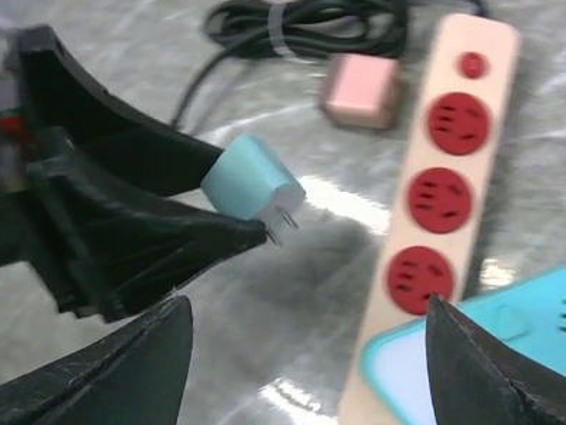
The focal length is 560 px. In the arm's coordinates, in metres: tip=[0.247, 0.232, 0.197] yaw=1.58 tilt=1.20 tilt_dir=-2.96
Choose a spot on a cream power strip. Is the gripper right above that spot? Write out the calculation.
Cream power strip: at (455, 133)
Where the gripper would land: (458, 363)
Error right in the picture ≈ 0.014 m
Error up in the picture ≈ 0.120 m
Picture right, in the arm's axes = (cos(yaw), sin(yaw)) = (cos(1.58), sin(1.58)) = (-0.009, 1.000)
Picture up, in the arm's axes = (-sin(yaw), cos(yaw)) = (-1.000, -0.009)
Move = error right × picture right + error up × picture up = 0.014 × (-0.009, 1.000) + 0.120 × (-1.000, -0.009) = (-0.120, 0.013) m
Target = tip + move = (0.247, 0.232) + (-0.120, 0.013) = (0.127, 0.245) m
Distance to move = √((-0.120)² + 0.013²) = 0.121 m
Lined up (within 0.02 m)? 0.121 ≥ 0.02, so no
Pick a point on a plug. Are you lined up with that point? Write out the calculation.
Plug: at (246, 186)
Where the gripper would land: (458, 363)
Error right in the picture ≈ -0.073 m
Error up in the picture ≈ 0.078 m
Picture right, in the arm's axes = (cos(yaw), sin(yaw)) = (cos(1.58), sin(1.58)) = (-0.009, 1.000)
Picture up, in the arm's axes = (-sin(yaw), cos(yaw)) = (-1.000, -0.009)
Move = error right × picture right + error up × picture up = -0.073 × (-0.009, 1.000) + 0.078 × (-1.000, -0.009) = (-0.077, -0.074) m
Target = tip + move = (0.247, 0.232) + (-0.077, -0.074) = (0.170, 0.158) m
Distance to move = √((-0.077)² + (-0.074)²) = 0.107 m
Lined up (within 0.02 m)? 0.107 ≥ 0.02, so no
